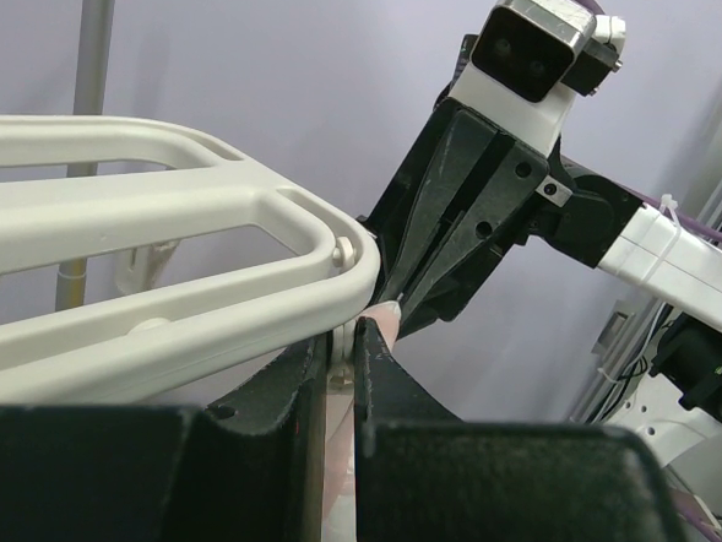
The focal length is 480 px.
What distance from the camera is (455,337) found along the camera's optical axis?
2.486 ft

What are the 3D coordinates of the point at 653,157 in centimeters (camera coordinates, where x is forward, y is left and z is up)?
(70.0, -43.5, 16.8)

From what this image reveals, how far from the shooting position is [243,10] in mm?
527

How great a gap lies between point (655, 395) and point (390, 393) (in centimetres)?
43.4

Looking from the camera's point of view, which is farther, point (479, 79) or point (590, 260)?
point (590, 260)

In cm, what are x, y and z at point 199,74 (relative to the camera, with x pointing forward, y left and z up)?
(54.5, 18.4, 22.4)

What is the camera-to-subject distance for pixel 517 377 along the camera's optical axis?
816 millimetres

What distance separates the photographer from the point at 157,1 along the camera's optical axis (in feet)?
1.672

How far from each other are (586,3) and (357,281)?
7.07 inches

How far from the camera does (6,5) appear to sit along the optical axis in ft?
1.609

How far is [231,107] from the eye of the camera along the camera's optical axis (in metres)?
0.565

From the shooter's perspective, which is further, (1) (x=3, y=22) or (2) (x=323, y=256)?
(1) (x=3, y=22)

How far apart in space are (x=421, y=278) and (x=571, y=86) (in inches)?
4.54

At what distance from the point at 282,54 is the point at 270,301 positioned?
0.520 m

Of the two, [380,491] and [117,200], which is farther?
[117,200]

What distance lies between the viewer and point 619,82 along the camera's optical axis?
0.643 metres

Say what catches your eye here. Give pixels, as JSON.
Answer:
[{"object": "clip", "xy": [337, 343]}]

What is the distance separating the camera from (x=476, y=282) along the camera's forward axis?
0.259 metres
